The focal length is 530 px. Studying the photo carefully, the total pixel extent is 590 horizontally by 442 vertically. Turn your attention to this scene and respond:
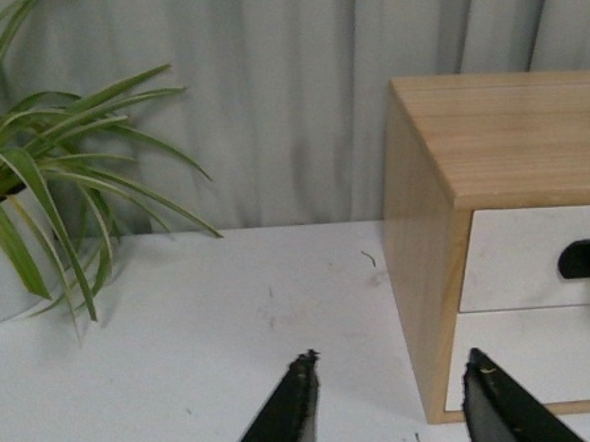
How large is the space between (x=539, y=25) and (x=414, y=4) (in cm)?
13.7

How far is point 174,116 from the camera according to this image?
1.947 ft

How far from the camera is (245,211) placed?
26.27 inches

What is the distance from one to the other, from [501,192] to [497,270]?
0.179ft

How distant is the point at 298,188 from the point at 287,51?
0.166 metres

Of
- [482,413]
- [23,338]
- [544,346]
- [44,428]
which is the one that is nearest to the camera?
[482,413]

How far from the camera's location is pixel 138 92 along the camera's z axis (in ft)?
1.875

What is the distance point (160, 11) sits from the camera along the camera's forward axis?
21.01 inches

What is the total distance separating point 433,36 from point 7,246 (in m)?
0.450

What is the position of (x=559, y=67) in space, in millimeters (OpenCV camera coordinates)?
(285, -166, 553)

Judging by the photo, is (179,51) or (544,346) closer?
(544,346)

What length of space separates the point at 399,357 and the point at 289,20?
35.0 centimetres

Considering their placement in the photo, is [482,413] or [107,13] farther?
[107,13]

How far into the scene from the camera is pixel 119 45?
0.549 metres

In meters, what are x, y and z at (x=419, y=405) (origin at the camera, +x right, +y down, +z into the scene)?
(0.103, 0.153, 0.423)

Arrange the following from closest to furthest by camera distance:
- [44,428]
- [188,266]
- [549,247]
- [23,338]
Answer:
[549,247]
[44,428]
[23,338]
[188,266]

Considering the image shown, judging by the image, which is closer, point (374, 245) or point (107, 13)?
point (107, 13)

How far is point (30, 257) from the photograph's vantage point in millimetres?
464

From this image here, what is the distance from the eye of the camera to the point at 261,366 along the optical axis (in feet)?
1.549

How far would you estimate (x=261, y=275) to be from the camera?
0.589 metres

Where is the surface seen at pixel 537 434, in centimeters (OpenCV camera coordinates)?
(3.5, 3.1, 7.2)

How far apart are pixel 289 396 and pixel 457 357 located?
309 mm

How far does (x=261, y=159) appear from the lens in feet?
2.049
